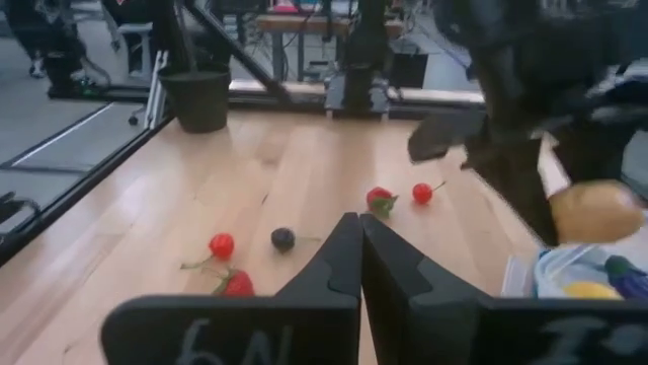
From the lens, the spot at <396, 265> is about 6.9 cm away.
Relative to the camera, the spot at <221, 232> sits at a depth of 36.9 cm.
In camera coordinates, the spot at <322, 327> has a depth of 3.3 cm.
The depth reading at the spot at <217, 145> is 55.0 cm.
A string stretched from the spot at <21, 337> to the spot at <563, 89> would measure 44.1 cm.
